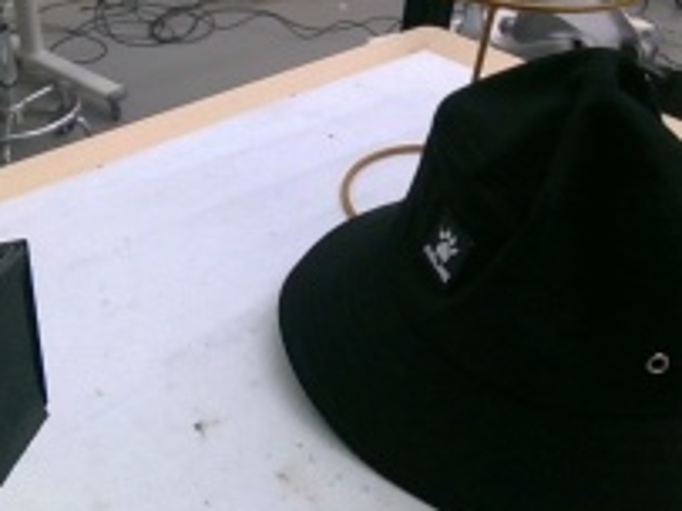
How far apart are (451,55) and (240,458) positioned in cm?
56.6

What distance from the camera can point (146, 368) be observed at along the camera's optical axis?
39.7 cm

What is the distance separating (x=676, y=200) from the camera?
0.299 metres

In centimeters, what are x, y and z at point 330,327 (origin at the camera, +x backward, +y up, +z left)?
(-39.8, -3.9, 0.6)

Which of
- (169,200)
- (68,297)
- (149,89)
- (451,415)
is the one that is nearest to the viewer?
(451,415)

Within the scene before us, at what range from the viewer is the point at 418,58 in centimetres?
77.7

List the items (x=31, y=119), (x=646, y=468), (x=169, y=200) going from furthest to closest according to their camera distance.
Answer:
(x=31, y=119) > (x=169, y=200) > (x=646, y=468)

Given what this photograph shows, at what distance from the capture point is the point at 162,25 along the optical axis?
2459 millimetres

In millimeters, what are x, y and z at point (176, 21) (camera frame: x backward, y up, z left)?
(-2488, 813, 573)

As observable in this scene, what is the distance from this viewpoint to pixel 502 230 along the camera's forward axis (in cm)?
32.7

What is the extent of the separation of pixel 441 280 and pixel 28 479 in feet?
0.705

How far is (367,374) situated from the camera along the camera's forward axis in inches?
14.70

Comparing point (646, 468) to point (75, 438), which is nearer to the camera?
point (646, 468)

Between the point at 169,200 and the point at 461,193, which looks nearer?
the point at 461,193

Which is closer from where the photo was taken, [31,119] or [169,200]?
[169,200]

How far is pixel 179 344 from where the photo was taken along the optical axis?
41.3 cm

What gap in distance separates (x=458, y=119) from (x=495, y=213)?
0.057m

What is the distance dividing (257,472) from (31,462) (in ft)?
0.352

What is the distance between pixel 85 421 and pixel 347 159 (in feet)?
1.022

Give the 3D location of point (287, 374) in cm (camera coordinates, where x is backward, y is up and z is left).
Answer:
(-40.4, -6.5, 3.0)

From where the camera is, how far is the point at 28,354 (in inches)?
3.27

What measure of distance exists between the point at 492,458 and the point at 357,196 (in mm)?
263

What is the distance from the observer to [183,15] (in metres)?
2.552
